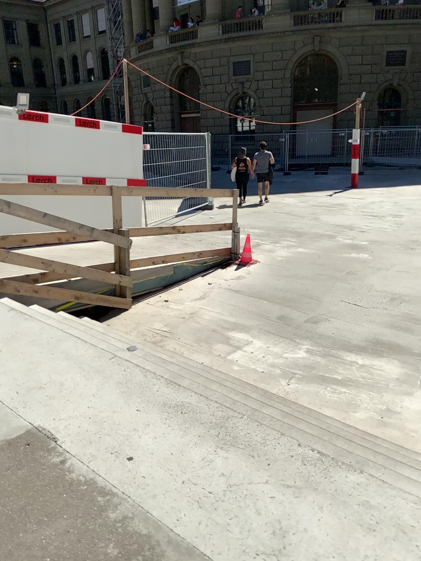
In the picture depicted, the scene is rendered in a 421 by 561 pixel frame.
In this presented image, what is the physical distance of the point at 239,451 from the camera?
2020mm

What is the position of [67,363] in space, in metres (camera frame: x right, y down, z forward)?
(-0.87, 0.52, 2.84)

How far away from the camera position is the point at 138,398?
243cm

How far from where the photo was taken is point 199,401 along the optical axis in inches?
94.4

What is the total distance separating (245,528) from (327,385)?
8.61ft

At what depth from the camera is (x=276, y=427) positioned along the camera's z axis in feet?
8.44

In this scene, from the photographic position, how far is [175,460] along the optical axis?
1989 millimetres

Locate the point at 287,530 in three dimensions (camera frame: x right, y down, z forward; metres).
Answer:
(0.27, 0.88, 1.63)

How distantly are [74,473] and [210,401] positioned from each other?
758mm

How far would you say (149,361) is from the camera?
293 cm

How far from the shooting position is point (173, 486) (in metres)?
1.85

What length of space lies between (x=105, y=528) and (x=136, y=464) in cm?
33

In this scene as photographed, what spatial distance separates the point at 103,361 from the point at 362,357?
274 cm

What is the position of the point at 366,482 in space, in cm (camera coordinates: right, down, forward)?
(61, 80, 183)

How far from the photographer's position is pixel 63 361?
2.88 m

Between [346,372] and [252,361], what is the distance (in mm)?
935

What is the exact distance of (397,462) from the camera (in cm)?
217
